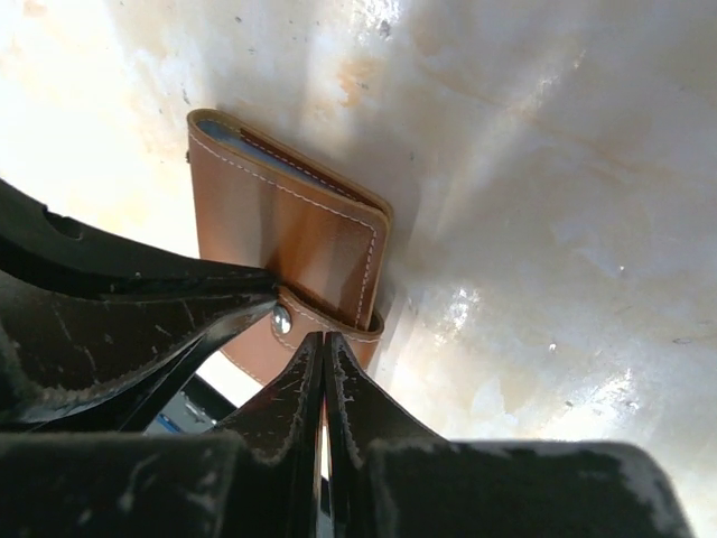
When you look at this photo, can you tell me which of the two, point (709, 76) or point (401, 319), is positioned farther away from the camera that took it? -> point (401, 319)
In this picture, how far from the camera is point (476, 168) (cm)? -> 11.7
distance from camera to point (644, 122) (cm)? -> 9.3
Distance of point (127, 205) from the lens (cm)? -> 23.0
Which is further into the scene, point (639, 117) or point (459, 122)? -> point (459, 122)
